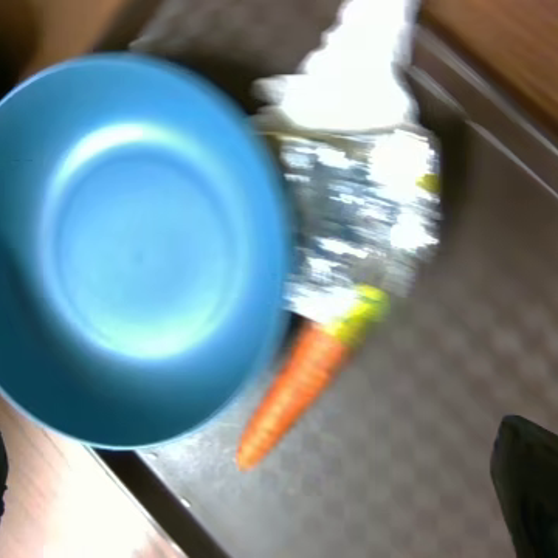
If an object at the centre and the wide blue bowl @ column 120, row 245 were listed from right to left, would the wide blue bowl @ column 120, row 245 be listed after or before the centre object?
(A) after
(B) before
(A) after
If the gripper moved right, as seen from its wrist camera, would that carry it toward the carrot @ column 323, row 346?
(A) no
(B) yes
(B) yes
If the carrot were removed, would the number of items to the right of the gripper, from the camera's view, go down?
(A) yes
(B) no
(A) yes
